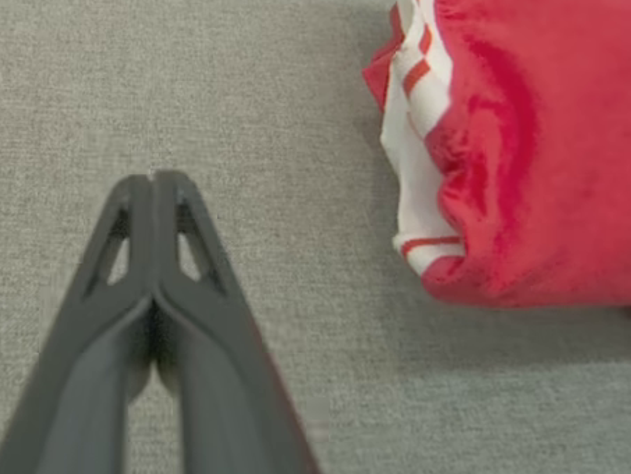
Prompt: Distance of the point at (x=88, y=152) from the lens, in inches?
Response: 8.6 inches

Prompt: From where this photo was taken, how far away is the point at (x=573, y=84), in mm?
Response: 213 millimetres

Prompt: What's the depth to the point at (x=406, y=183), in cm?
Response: 20.1 centimetres

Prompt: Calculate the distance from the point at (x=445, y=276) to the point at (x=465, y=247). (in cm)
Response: 0.9 centimetres

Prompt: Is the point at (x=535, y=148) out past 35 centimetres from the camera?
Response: No

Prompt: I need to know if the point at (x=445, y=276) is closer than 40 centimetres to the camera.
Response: Yes

